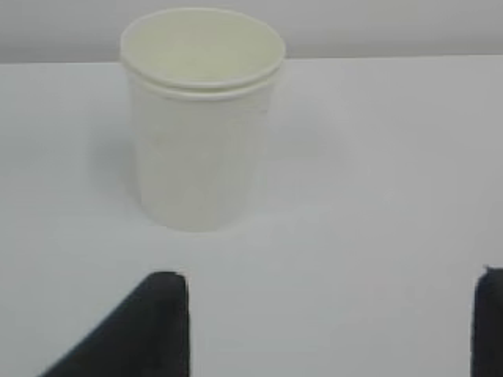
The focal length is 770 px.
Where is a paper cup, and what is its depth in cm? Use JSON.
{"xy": [203, 118], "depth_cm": 31.6}
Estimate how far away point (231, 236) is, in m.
0.36
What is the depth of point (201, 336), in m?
0.31
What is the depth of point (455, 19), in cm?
56.4
